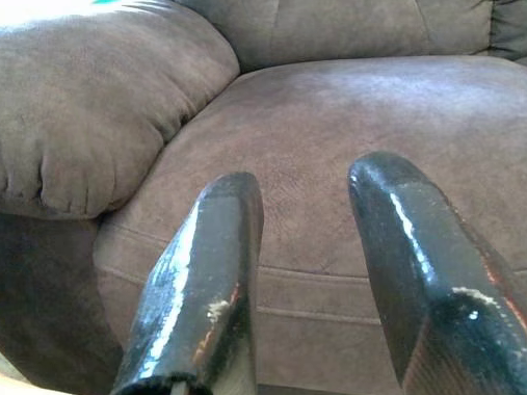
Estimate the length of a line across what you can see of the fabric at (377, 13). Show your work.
Actual size ≈ 50.1 cm
Opposite edges: (200, 13), (490, 13)
Size in the image = 490 - 200 = 290 px
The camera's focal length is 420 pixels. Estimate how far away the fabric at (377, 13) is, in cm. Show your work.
Distance = focal length × actual size / size in the image = 420 × 50.1 / 290 = 72.6 cm
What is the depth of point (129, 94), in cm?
41.3
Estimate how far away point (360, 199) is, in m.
0.090
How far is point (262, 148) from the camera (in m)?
0.414
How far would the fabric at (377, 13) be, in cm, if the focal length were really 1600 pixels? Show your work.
Distance = focal length × actual size / size in the image = 1600 × 50.1 / 290 = 276.4 cm
